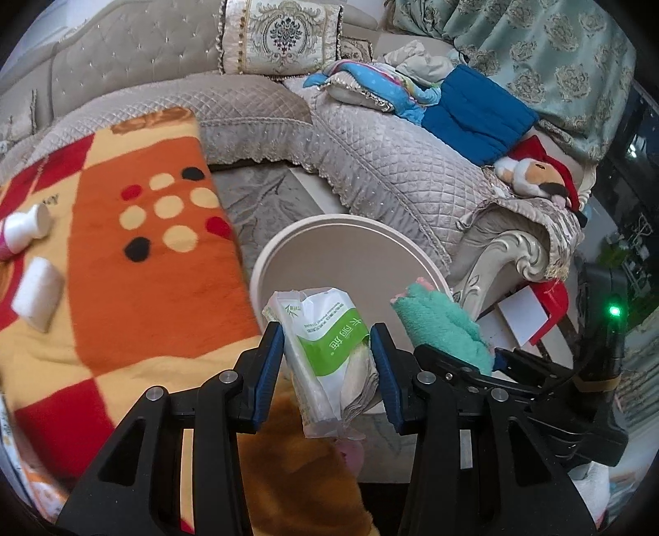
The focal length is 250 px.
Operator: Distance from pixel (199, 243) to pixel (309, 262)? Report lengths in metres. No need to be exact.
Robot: 0.21 metres
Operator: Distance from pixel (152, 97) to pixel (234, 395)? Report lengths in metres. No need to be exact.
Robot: 1.17 metres
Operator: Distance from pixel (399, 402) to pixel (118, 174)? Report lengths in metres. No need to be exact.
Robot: 0.38 metres
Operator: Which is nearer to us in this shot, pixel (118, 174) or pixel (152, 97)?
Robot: Pixel (118, 174)
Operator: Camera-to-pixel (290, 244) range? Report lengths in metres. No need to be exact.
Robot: 0.33 metres
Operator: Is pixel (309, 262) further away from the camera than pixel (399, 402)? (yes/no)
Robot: Yes
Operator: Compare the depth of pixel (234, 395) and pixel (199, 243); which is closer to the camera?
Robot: Pixel (234, 395)
